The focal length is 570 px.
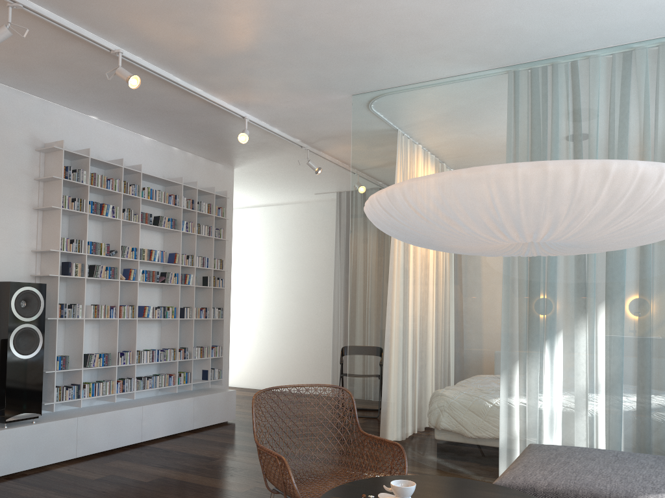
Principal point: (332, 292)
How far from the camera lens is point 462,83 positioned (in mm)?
3893

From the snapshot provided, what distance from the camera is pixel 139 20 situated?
3249 millimetres

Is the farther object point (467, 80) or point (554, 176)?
point (467, 80)

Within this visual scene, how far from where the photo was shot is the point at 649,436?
3281 millimetres

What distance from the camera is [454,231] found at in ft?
7.31

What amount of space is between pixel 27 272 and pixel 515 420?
12.1 ft

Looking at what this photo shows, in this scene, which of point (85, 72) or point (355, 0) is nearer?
point (355, 0)

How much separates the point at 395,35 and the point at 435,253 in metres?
1.40

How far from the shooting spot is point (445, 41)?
11.3 feet

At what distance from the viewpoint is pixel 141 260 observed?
508cm

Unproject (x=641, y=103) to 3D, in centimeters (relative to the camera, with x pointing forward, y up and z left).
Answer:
(337, 111, -182)

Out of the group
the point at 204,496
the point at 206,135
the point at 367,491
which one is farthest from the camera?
the point at 206,135

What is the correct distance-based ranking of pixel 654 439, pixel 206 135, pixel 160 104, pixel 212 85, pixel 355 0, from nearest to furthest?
pixel 355 0, pixel 654 439, pixel 212 85, pixel 160 104, pixel 206 135

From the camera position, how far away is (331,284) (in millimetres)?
8077

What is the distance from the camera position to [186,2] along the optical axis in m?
3.05

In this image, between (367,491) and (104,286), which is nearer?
(367,491)

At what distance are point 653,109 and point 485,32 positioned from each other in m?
1.08

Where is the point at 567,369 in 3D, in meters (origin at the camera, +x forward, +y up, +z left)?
(3.50, -0.47, -1.43)

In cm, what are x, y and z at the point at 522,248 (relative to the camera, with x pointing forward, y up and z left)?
(266, 20, -88)

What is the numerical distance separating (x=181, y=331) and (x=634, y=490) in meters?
4.36

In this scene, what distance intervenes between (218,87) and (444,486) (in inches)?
127

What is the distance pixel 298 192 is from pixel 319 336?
6.66ft

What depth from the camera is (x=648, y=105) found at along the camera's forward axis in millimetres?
3353
